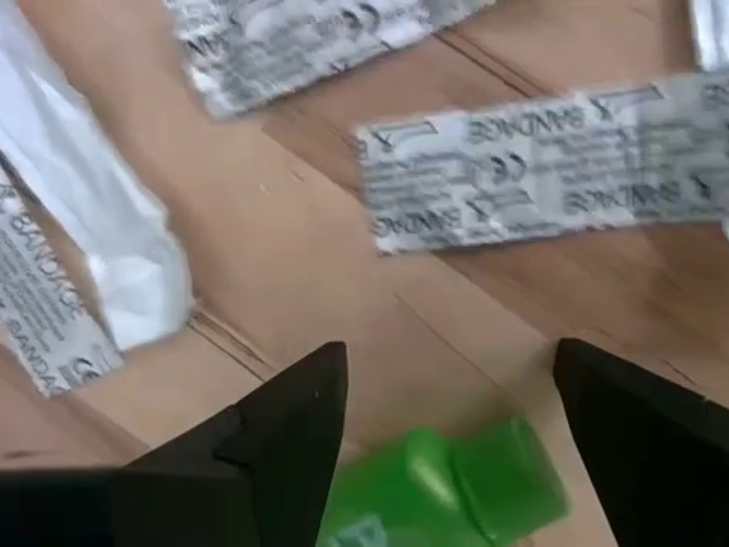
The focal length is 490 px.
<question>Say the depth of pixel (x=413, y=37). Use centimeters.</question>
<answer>about 9.7 cm</answer>
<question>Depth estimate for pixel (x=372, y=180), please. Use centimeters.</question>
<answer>about 10.9 cm</answer>
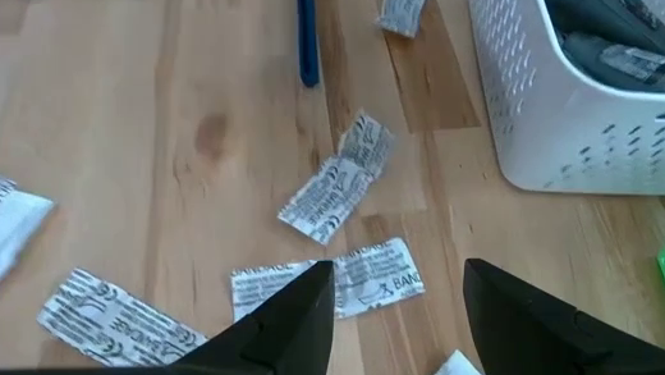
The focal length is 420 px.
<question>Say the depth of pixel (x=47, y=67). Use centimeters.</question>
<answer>about 25.8 cm</answer>
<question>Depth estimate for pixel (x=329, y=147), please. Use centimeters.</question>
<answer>about 23.0 cm</answer>
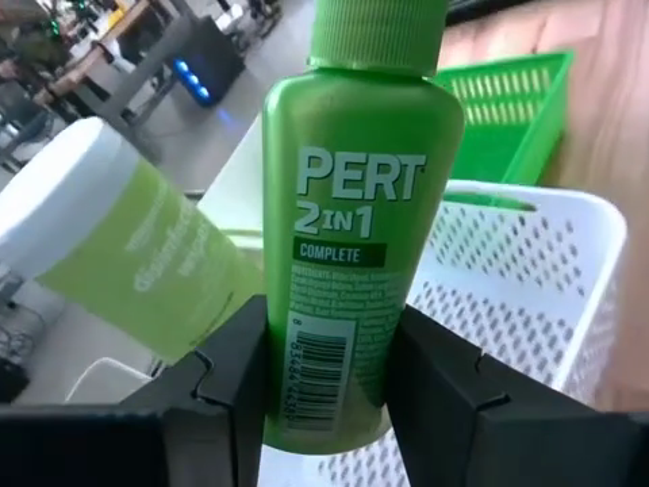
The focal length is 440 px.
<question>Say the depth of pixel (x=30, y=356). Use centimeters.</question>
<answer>about 224.1 cm</answer>
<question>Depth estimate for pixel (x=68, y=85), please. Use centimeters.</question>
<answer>about 281.6 cm</answer>
